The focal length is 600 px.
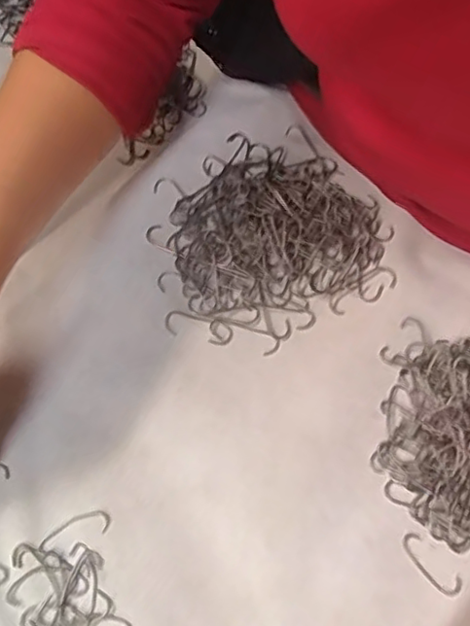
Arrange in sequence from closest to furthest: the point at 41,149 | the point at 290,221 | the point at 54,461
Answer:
the point at 41,149 → the point at 54,461 → the point at 290,221

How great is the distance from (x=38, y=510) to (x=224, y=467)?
4.17 inches

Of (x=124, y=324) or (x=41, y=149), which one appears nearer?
(x=41, y=149)

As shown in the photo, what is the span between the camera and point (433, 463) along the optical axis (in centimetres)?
34.7

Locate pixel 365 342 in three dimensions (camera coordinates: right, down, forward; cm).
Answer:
(7.6, 1.7, 37.6)

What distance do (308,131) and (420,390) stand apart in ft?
0.630

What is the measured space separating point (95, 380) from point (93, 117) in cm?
15.4

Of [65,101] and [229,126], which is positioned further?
[229,126]

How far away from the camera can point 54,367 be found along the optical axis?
14.12 inches

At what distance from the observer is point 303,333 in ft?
1.235

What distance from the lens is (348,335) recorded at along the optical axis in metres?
0.377

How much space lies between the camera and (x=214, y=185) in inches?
16.09

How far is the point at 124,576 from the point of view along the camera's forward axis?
32.1 cm

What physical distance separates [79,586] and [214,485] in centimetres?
8.8

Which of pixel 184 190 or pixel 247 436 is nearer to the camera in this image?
pixel 247 436

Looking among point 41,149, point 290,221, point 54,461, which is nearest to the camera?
point 41,149

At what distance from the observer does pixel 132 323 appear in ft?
1.227

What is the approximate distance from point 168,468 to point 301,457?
2.92 inches

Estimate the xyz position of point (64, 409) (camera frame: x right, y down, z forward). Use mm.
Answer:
(-101, 57, 351)

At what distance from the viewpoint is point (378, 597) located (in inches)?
12.93

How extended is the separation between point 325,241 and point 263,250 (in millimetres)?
40

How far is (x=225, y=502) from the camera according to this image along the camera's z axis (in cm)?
34.0

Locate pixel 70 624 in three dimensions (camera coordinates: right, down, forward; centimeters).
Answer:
(-8.6, 15.9, 31.2)
